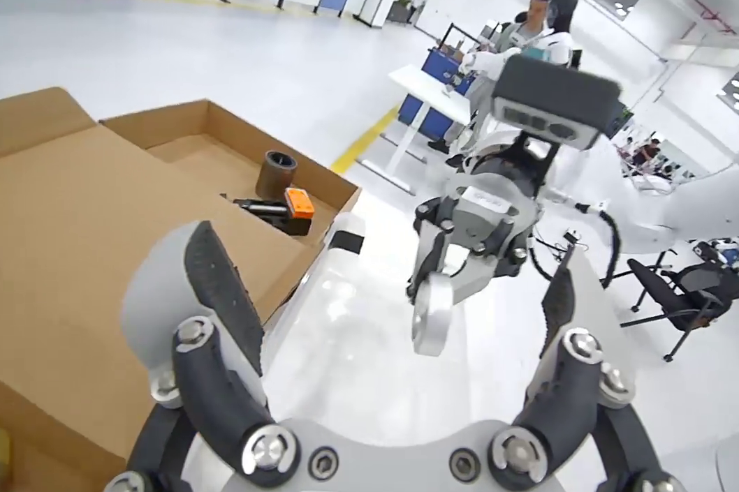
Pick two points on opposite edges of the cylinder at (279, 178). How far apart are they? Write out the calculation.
Real span ≈ 5.3 cm
Opposite edges: (260, 172), (292, 182)
Span in pixels = sqrt((292 - 260)^2 + (182 - 172)^2) = 34 px
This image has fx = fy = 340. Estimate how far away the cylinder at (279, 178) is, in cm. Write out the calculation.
Depth = focal length * real span / span in pixels = 340 * 5.3 / 34 = 53.0 cm
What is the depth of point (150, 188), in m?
0.370
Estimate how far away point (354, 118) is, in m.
3.017
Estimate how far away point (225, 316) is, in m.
0.090
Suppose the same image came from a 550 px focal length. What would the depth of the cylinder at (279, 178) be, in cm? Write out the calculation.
Depth = focal length * real span / span in pixels = 550 * 5.3 / 34 = 85.7 cm
